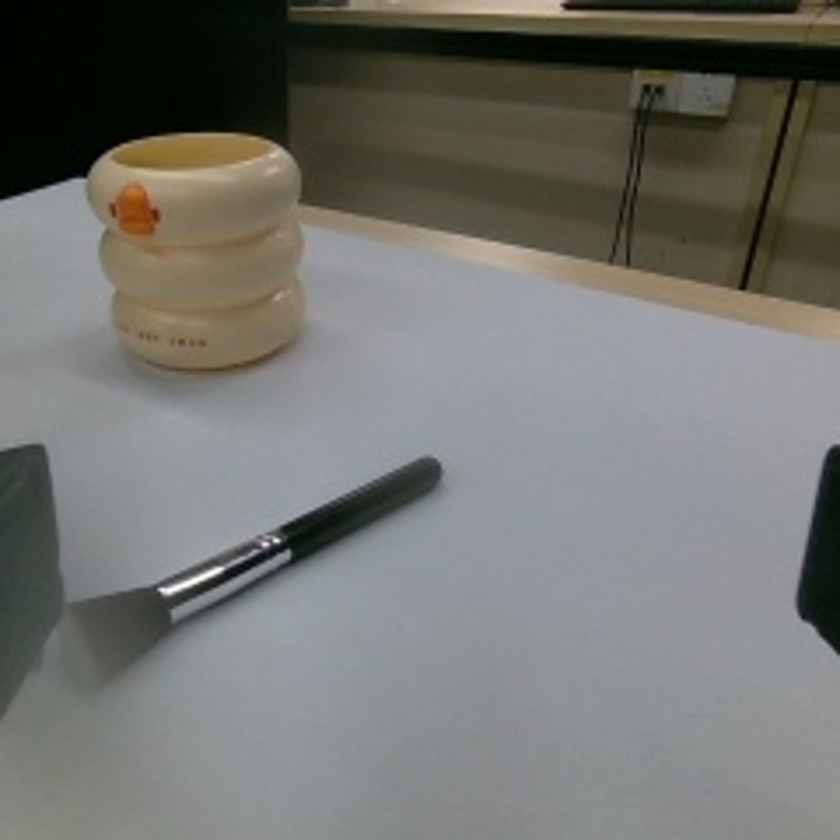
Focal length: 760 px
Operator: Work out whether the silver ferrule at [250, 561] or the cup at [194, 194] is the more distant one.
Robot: cup
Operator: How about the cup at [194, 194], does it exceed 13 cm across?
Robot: nope
